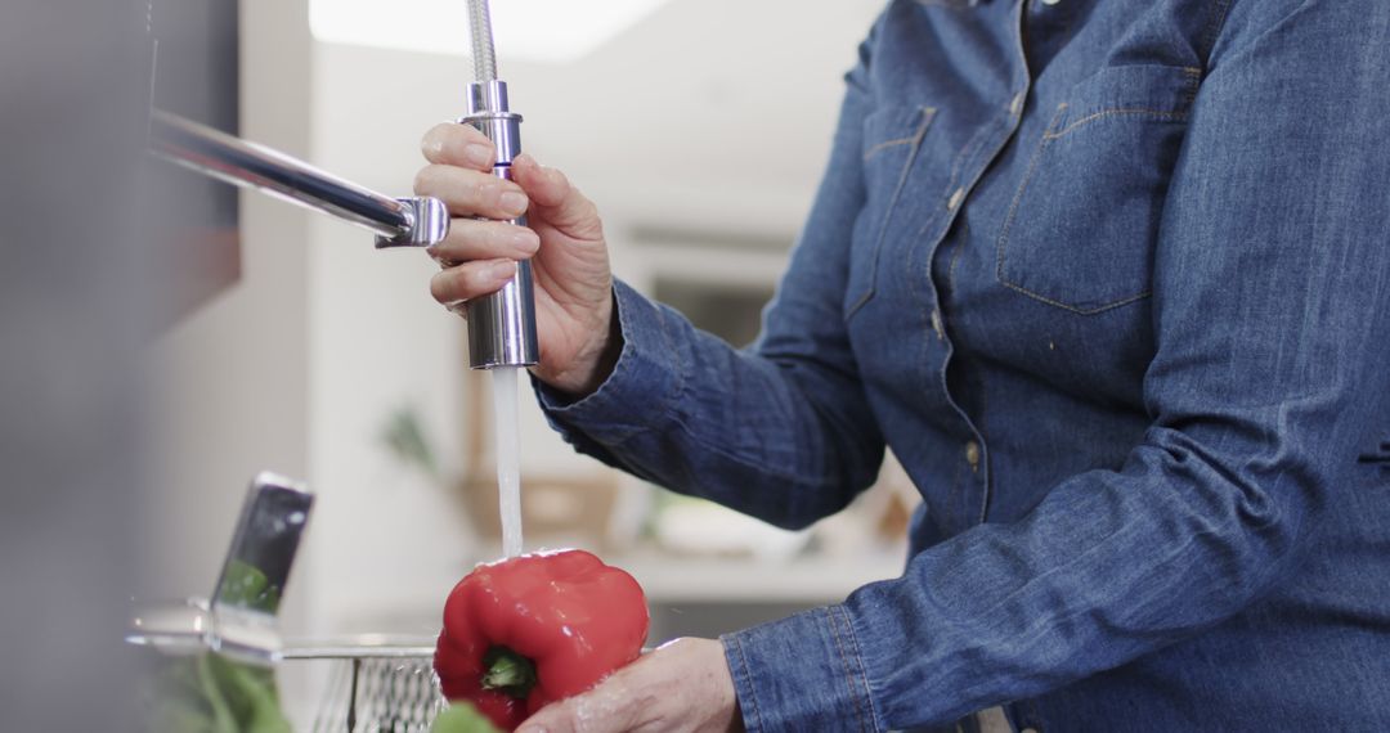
the shirt pocket at pixel (1097, 190) max extent = 123 mm.
